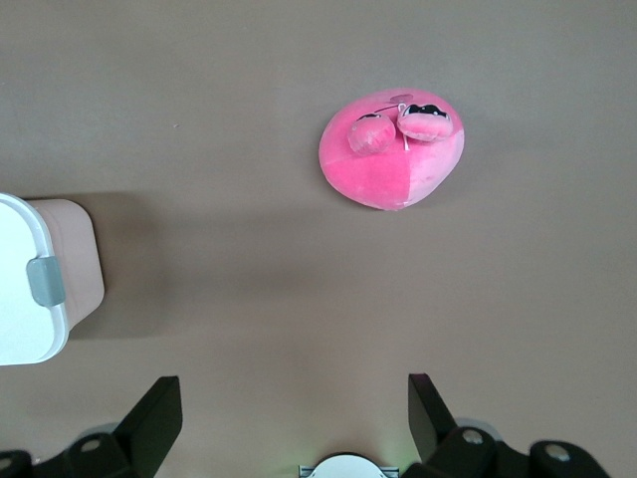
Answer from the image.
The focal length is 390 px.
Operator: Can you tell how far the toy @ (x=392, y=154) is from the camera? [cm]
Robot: 43.9 centimetres
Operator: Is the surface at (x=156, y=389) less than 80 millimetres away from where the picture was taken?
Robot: no
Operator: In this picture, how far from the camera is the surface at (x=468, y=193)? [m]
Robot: 0.584 metres
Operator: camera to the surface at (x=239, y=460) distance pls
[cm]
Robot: 72.4 centimetres
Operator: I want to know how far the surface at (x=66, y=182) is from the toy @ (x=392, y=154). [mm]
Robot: 528 millimetres
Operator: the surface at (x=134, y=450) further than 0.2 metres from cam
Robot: no
